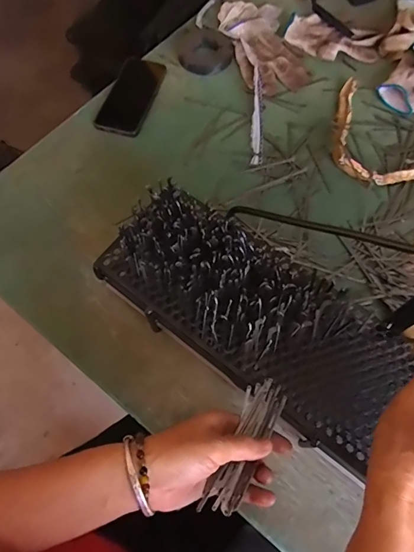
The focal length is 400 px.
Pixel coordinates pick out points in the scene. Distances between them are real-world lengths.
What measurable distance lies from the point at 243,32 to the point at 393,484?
740 millimetres

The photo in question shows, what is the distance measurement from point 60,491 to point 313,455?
0.28 metres

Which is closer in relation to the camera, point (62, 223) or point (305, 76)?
point (62, 223)

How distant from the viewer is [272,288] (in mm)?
393

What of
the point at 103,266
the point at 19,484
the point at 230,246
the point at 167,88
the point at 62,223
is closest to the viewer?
the point at 19,484

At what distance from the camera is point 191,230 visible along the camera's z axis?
0.43m

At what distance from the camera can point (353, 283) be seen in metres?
0.53

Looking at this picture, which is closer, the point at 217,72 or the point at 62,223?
the point at 62,223

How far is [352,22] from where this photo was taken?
2.492ft

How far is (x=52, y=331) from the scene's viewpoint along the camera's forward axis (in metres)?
0.51

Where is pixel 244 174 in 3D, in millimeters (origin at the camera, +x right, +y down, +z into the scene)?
(58, -156, 607)

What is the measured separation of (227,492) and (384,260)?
365mm

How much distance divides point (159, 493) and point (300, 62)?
2.295 ft

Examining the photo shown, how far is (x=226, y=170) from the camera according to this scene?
609mm

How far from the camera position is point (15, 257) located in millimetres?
540

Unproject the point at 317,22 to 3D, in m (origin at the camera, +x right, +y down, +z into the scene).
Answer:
(0.205, -0.468, 0.731)

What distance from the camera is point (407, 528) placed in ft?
0.94

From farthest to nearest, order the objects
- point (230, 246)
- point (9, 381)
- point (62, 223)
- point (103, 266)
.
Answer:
point (9, 381), point (62, 223), point (103, 266), point (230, 246)

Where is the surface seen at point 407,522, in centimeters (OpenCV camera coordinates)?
(14.6, 18.0, 28.8)

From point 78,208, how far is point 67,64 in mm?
1471

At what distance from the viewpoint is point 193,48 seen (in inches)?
28.23

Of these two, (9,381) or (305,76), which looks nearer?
(305,76)

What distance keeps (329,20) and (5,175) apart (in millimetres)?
632
